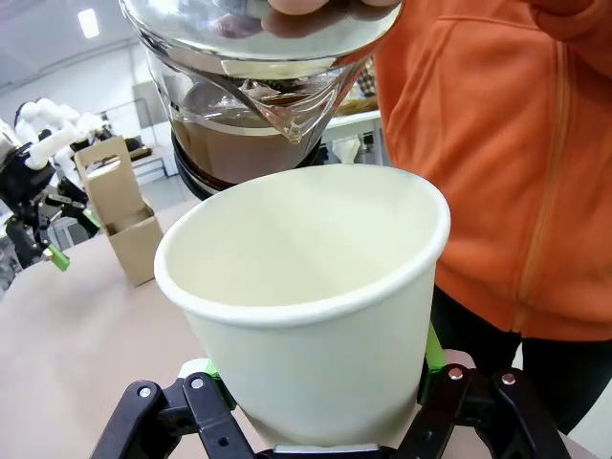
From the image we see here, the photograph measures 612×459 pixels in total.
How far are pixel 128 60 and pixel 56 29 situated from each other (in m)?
1.920

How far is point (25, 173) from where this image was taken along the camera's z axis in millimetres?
343

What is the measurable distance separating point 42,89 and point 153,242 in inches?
247.90

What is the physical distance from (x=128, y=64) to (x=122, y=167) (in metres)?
6.042

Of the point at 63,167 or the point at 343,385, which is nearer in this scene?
the point at 343,385

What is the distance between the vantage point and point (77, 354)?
36.0cm

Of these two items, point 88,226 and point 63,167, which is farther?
point 63,167

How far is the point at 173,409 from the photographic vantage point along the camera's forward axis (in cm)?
9.4

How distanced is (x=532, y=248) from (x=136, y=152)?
2143 millimetres

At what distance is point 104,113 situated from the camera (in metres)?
5.075

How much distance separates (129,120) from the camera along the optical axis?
5.336 m

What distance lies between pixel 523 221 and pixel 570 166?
6.0cm

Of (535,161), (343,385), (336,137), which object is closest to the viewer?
(343,385)

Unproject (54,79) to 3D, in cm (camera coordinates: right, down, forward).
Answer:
(-433.0, -268.3, 441.4)

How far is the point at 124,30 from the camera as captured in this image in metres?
4.280

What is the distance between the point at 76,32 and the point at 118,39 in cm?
111.4

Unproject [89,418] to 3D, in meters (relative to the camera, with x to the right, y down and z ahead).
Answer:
(-0.216, 0.181, 0.265)

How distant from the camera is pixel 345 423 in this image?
9.2 centimetres

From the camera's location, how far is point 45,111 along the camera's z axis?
1.591m

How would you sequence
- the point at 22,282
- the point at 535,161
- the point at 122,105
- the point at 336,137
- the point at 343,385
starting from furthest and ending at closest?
the point at 122,105 → the point at 336,137 → the point at 22,282 → the point at 535,161 → the point at 343,385

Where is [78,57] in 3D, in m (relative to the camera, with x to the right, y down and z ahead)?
(-3.892, -3.051, 4.491)

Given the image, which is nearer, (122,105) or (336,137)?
(336,137)

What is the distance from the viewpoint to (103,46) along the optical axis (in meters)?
4.560
